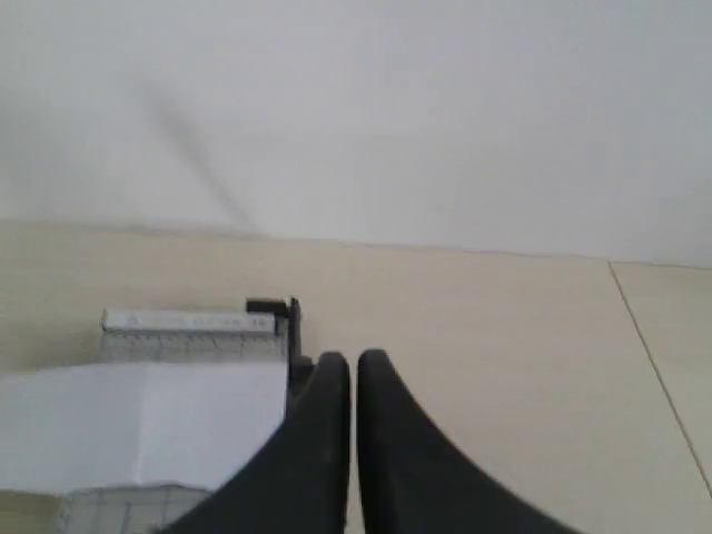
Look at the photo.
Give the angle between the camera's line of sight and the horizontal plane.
about 51 degrees
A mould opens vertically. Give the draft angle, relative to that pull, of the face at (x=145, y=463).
about 89 degrees
